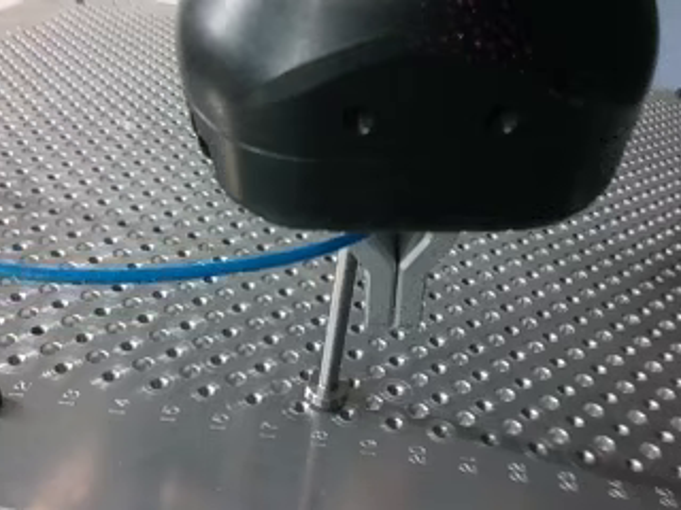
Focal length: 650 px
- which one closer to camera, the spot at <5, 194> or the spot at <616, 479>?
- the spot at <616, 479>
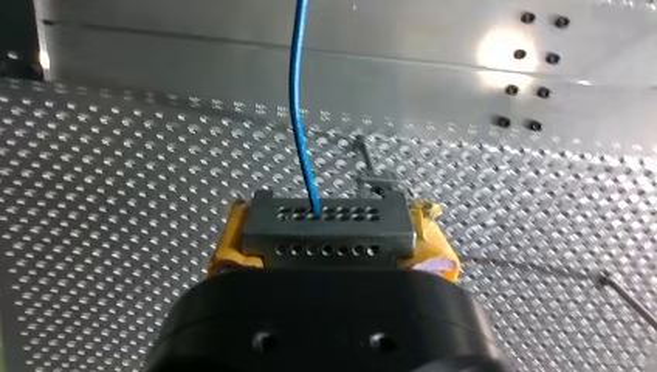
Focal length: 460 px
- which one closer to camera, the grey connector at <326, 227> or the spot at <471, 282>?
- the grey connector at <326, 227>
